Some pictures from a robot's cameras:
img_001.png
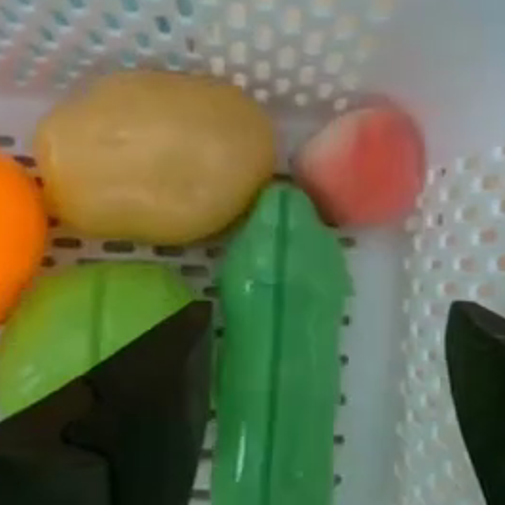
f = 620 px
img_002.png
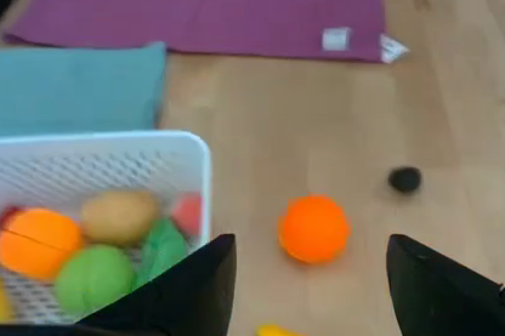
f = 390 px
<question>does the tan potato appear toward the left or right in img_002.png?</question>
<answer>left</answer>
